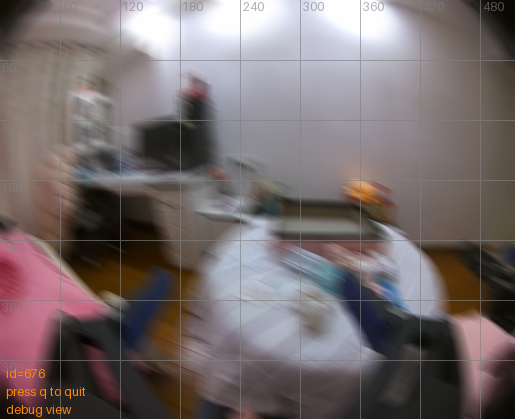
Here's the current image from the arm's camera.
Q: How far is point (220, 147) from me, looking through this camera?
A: 1.63 metres
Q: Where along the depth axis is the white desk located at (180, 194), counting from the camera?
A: 1.25 metres
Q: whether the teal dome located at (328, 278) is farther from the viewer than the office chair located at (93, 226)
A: no
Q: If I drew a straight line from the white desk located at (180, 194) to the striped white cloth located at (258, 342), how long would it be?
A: 1.15 metres
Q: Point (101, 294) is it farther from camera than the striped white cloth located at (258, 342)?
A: yes
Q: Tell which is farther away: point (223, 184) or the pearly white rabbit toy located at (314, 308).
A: point (223, 184)
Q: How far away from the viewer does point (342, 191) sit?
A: 1.51 metres
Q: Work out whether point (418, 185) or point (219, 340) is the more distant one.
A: point (418, 185)
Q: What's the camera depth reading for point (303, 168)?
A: 1.53 metres
